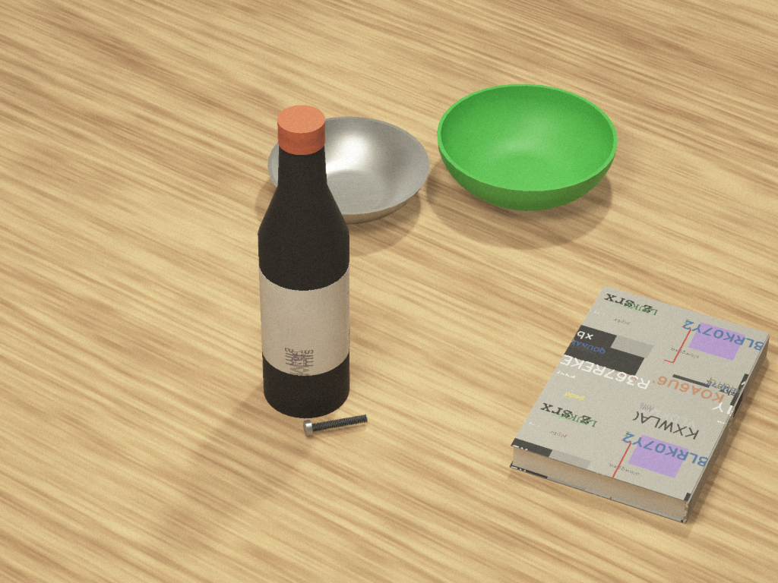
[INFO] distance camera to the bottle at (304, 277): 1.41 m
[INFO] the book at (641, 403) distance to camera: 1.47 m
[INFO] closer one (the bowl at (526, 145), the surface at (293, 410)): The surface at (293, 410)
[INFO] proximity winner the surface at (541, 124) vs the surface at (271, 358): The surface at (271, 358)
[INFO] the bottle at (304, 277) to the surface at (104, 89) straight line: 0.44 m
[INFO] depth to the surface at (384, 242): 1.64 m
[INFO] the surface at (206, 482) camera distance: 1.44 m
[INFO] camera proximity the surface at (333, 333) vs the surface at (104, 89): The surface at (333, 333)
